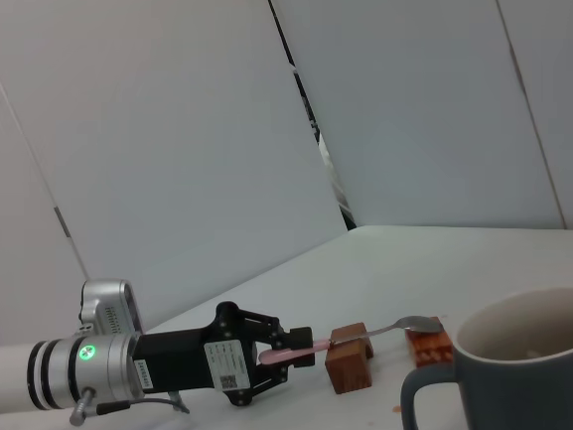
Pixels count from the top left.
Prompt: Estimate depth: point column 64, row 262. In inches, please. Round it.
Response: 33

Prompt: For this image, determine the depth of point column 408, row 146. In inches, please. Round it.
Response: 32

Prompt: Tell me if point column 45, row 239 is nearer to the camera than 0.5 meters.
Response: Nope.

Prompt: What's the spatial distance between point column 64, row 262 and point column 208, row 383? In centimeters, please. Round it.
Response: 43

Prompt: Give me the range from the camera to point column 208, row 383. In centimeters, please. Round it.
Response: 48

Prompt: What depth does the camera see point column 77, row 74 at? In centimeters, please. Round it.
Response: 83

